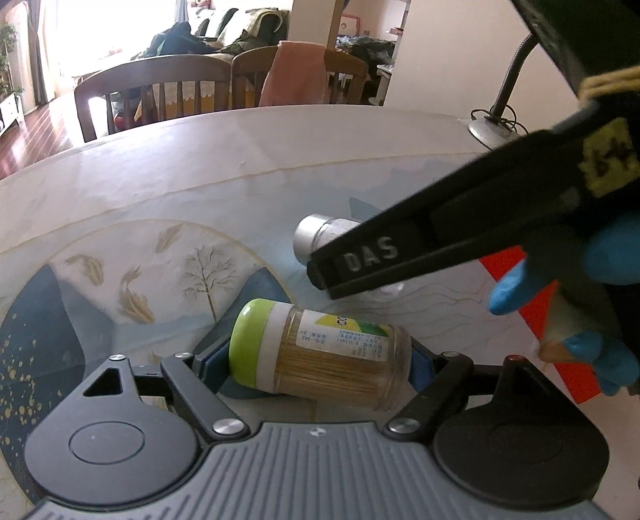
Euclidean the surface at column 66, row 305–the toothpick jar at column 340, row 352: 19.1 cm
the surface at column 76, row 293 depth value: 16.4 cm
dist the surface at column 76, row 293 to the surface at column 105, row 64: 335.5 cm
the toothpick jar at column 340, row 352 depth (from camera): 11.7 cm
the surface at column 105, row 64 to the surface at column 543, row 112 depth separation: 140.5 cm
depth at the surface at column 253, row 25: 133.4 cm
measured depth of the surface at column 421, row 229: 8.0 cm
